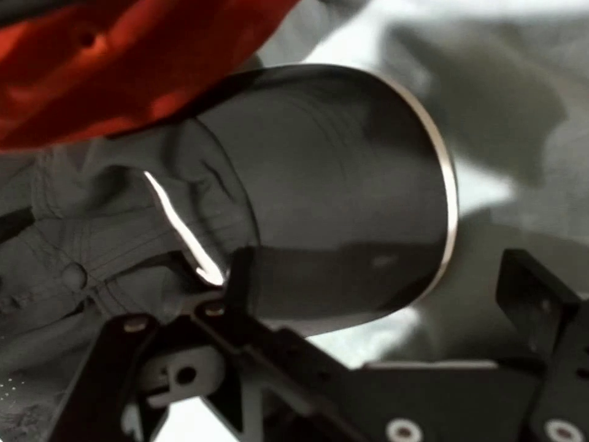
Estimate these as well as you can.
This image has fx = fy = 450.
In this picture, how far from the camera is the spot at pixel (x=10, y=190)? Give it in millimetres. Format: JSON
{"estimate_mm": 216}
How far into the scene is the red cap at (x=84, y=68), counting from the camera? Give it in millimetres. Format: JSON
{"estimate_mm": 110}
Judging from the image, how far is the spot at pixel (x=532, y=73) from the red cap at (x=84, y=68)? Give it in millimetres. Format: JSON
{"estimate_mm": 149}
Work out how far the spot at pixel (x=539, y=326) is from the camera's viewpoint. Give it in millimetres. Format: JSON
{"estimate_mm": 134}
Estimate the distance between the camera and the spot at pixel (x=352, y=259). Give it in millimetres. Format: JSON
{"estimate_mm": 174}
